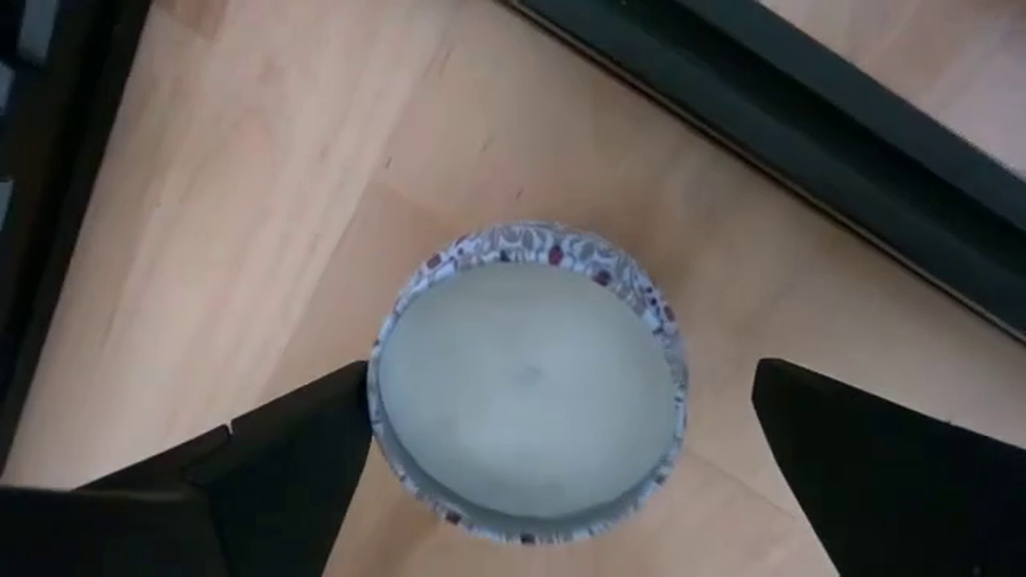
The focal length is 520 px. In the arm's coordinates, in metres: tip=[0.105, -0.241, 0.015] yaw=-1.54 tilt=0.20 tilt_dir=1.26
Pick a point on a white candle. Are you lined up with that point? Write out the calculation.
White candle: pixel (528, 393)
Where the gripper would land: (565, 379)
Gap right in the picture ≈ -0.006 m
Gap up in the picture ≈ 0.002 m
Picture right, in the arm's axes = (cos(yaw), sin(yaw)) = (cos(-1.54), sin(-1.54)) = (0.031, -1.000)
Picture up, in the arm's axes = (-sin(yaw), cos(yaw)) = (1.000, 0.031)
Move = gap right × picture right + gap up × picture up = -0.006 × (0.031, -1.000) + 0.002 × (1.000, 0.031) = (0.002, 0.006) m
Goal = tip + move = (0.105, -0.241) + (0.002, 0.006) = (0.107, -0.235) m
Distance to move = √(0.002² + 0.006²) = 0.006 m
Lined up (within 0.02 m)? 0.006 < 0.02, so yes
